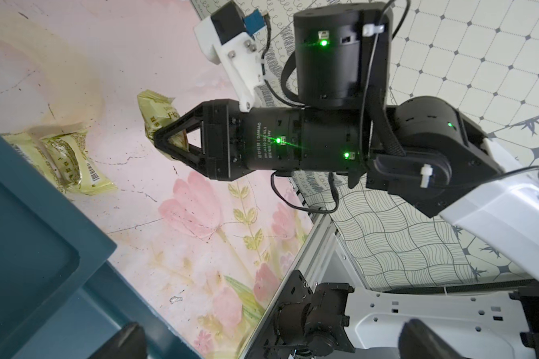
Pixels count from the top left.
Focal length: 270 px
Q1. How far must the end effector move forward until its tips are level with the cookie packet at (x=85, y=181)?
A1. 8.3 inches

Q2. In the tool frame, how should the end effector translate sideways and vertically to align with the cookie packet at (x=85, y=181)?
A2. left: 8.4 inches; down: 1.8 inches

